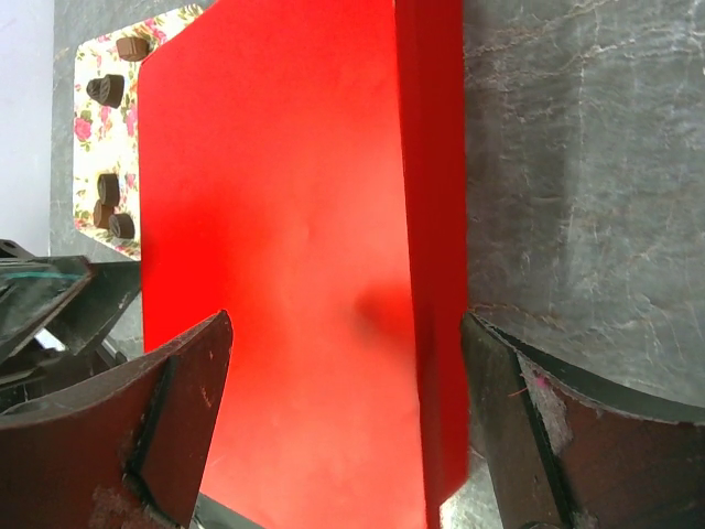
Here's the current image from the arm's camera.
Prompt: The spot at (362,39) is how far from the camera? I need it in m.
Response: ~0.14 m.

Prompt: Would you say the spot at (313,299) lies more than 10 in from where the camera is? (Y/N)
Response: N.

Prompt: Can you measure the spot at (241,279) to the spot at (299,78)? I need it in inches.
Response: ~4 in.

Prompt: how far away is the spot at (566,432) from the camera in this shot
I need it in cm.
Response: ~8 cm.

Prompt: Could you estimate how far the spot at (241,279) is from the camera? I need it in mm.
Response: ~197 mm.

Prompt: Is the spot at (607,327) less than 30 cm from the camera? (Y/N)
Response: Y.

